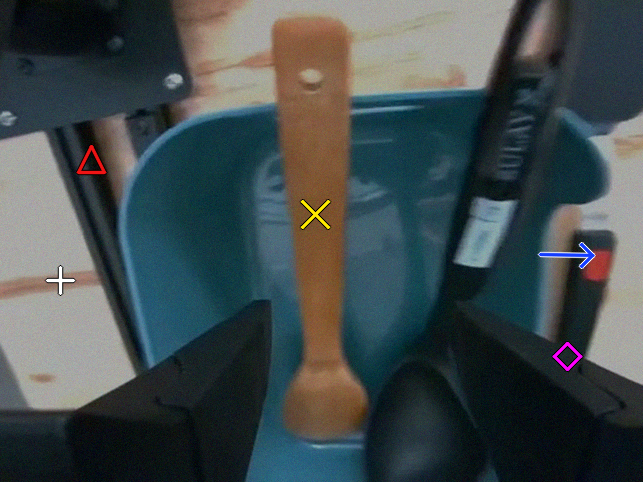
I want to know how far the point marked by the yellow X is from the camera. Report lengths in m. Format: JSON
{"value_m": 0.174}
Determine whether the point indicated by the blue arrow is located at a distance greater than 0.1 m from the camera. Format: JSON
{"value": true}
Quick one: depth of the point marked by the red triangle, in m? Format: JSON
{"value_m": 0.274}
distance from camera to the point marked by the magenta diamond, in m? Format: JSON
{"value_m": 0.072}
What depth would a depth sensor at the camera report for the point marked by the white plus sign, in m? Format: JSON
{"value_m": 0.320}
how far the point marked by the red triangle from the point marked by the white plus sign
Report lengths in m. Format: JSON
{"value_m": 0.105}
